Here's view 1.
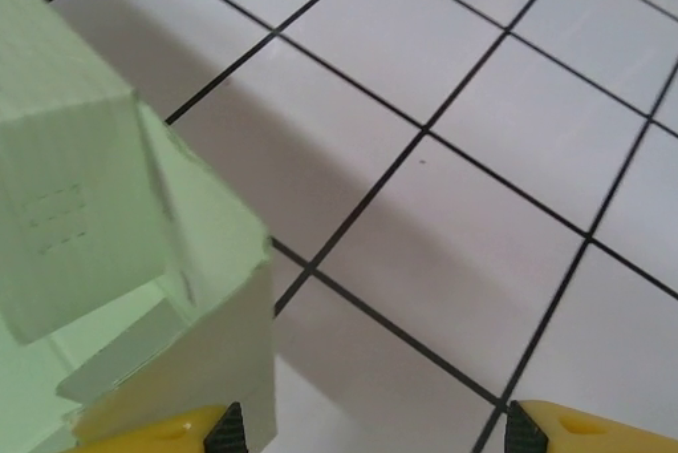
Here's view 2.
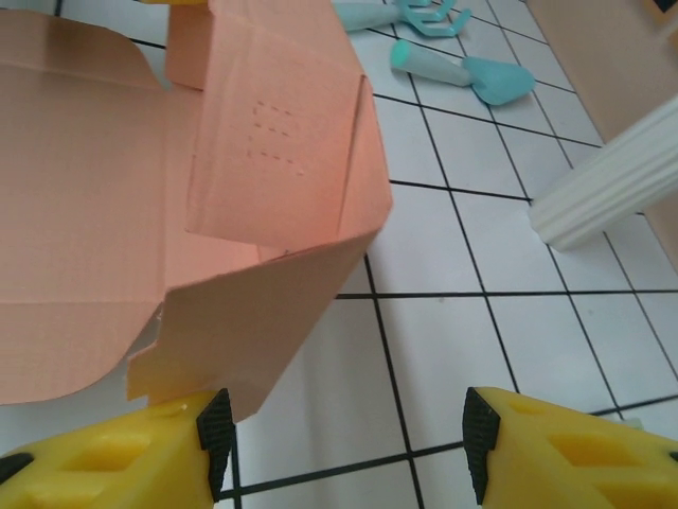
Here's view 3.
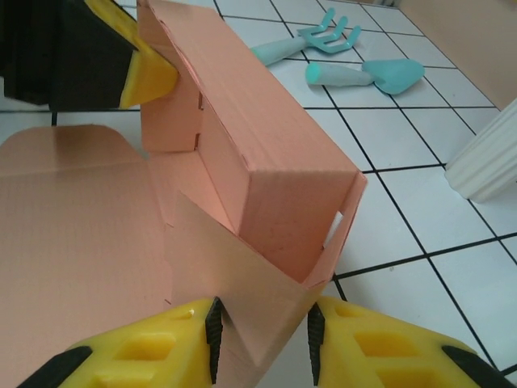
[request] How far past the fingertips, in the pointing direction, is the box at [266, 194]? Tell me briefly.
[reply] Still 1 cm.
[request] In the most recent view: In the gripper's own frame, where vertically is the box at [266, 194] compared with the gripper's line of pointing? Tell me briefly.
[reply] Shift 3 cm up to line up.
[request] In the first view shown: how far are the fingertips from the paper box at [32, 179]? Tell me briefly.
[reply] roughly 8 cm
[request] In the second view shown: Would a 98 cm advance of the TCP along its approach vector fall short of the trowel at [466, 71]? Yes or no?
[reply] no
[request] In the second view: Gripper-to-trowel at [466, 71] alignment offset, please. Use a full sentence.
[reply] The move is 13 cm to the right and 5 cm up.
